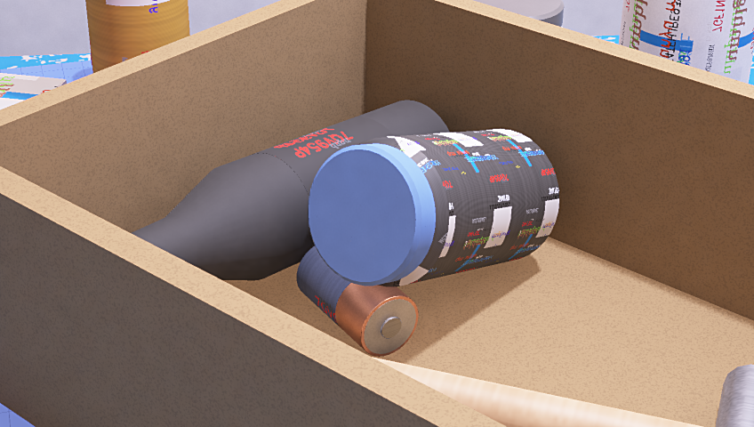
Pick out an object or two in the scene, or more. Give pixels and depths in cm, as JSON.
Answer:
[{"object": "jar", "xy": [431, 205], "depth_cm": 60.0}]

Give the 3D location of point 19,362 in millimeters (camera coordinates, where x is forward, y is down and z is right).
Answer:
(586, 65, -157)

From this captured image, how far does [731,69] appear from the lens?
0.744 m

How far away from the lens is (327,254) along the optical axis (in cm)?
62.4

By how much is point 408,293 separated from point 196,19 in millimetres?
632

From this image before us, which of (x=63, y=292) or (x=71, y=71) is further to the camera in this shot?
(x=71, y=71)

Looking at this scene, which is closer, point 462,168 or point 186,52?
point 462,168

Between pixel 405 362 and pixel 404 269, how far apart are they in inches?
2.37

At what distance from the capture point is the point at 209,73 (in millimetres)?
684

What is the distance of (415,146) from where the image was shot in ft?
2.018

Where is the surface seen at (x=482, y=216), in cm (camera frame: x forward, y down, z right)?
(63.0, 0.1, 5.0)

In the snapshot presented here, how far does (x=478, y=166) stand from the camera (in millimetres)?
637

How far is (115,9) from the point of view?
2.527 ft

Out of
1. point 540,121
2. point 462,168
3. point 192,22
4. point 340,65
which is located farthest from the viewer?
point 192,22

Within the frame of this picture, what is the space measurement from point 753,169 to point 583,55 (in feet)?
0.340

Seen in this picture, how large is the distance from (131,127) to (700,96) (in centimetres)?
27.6

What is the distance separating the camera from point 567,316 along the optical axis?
67.5cm

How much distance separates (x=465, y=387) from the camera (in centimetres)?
58.2
